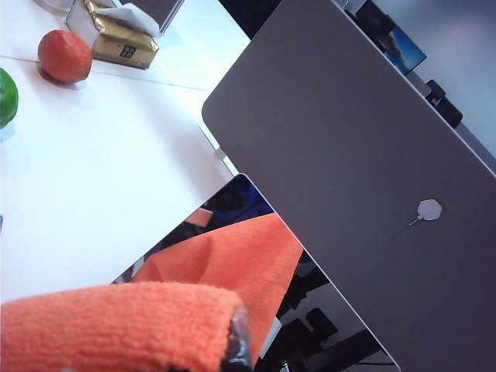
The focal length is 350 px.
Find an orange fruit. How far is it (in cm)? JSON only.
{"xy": [64, 54], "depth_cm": 50.9}
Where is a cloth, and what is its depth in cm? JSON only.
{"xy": [231, 256], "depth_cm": 28.2}
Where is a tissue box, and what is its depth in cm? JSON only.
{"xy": [116, 43], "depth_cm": 64.9}
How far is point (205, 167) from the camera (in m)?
0.672
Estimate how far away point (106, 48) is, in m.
0.647
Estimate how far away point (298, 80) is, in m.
0.600
